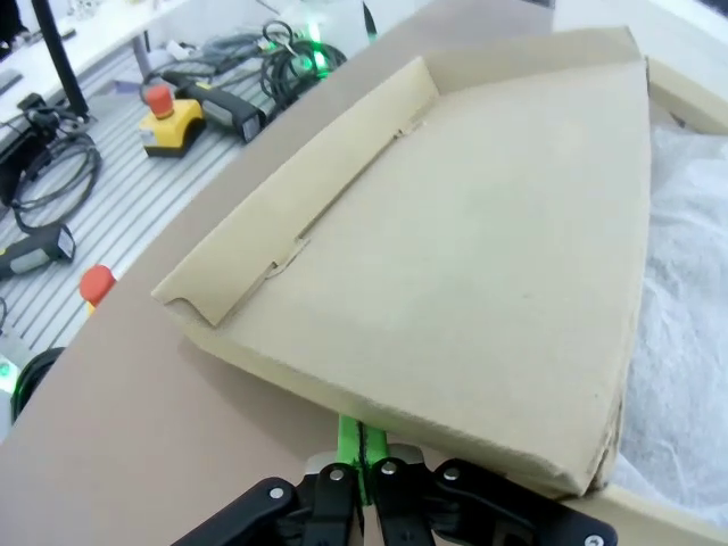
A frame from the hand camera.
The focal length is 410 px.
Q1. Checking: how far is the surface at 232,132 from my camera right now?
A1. Somewhere near 0.594m.

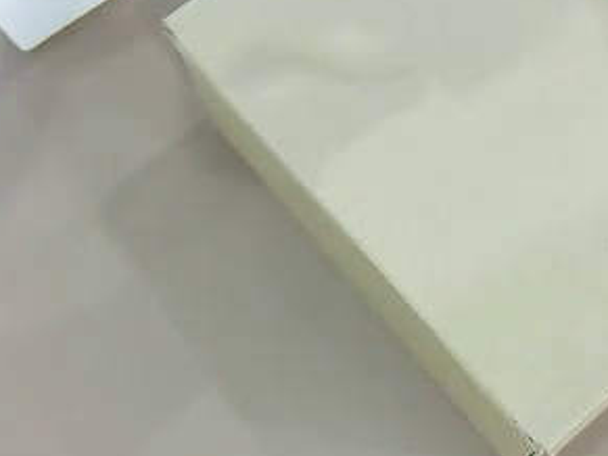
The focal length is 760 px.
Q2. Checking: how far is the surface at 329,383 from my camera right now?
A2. Somewhere near 0.479m.

